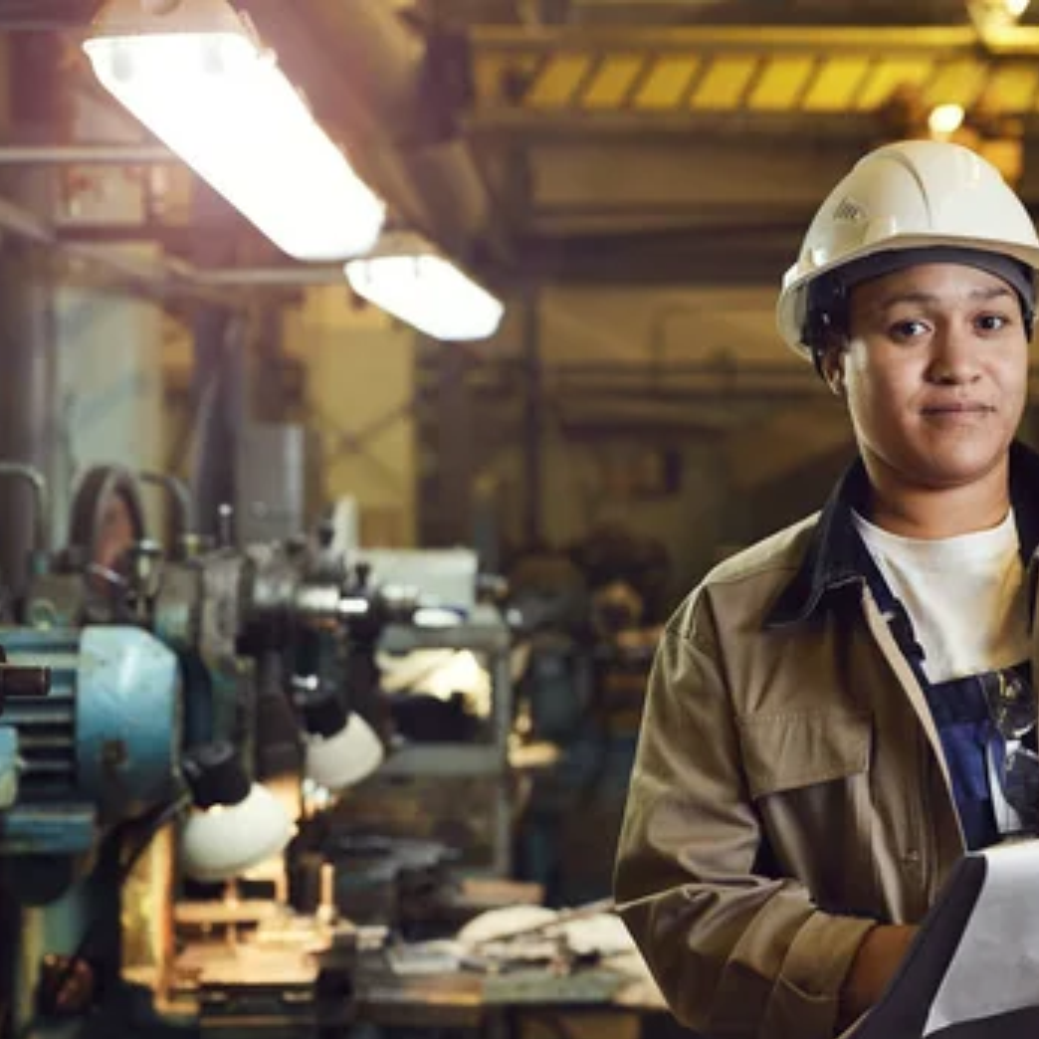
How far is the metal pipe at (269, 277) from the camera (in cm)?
403.9
